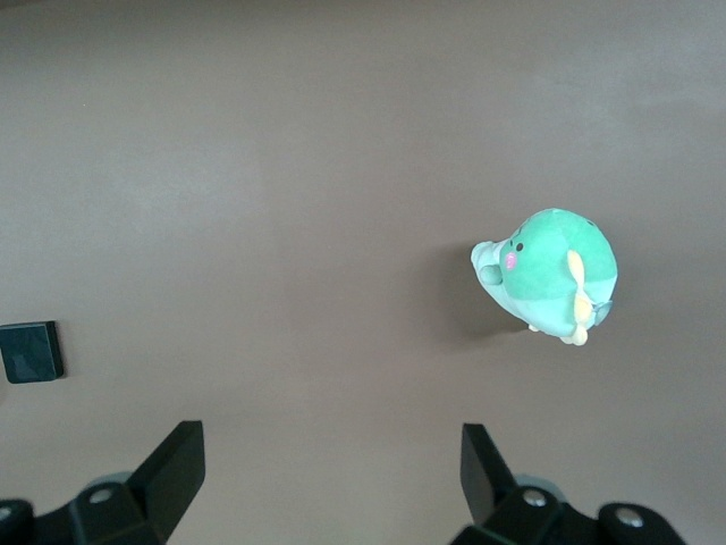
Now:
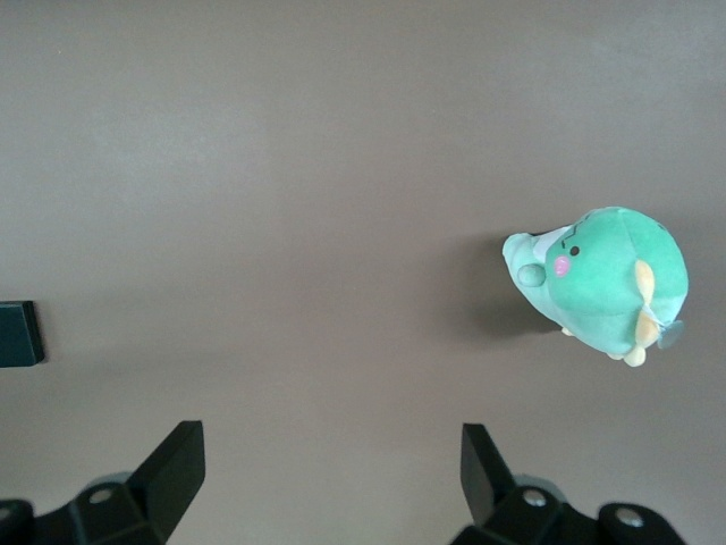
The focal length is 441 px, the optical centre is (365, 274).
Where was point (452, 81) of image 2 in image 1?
[416, 113]
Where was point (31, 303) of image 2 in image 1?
[53, 323]
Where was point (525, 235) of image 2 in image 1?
[489, 243]
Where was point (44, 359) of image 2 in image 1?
[64, 374]
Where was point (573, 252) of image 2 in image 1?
[518, 248]
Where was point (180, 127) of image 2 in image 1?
[186, 163]
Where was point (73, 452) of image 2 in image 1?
[87, 463]
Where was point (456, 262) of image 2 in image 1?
[431, 270]
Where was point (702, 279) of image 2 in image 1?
[653, 277]
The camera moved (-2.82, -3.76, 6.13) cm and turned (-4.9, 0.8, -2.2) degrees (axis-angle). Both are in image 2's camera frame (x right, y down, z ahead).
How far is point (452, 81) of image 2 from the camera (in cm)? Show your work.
Same point in image 1: (416, 113)
Lens distortion: small
With the camera's turn undone = (416, 113) rotated by (4.9, -0.8, 2.2) degrees = (419, 71)
Parallax in x = 419 − 452 = -33 px
Pixels from centre = 419 − 365 = 54 px
Depth = (focal length × move right − pixels from centre × move ahead) / parallax = (441 × (-2.82) − 54 × 6.13) / (-33) = (-1243.62 − 331.02) / (-33) = -1574.64 / (-33) = 47.7 cm
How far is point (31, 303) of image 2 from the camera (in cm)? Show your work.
Same point in image 1: (53, 323)
Lens distortion: small
With the camera's turn undone = (53, 323) rotated by (4.9, -0.8, 2.2) degrees = (44, 273)
Parallax in y = 273 − 303 = -30 px
Pixels from centre = 273 − 274 = -1 px
Depth = (focal length × move down − pixels from centre × move ahead) / parallax = (441 × (-3.76) − (-1) × 6.13) / (-30) = (-1658.16 − (-6.13)) / (-30) = -1652.03 / (-30) = 55.1 cm
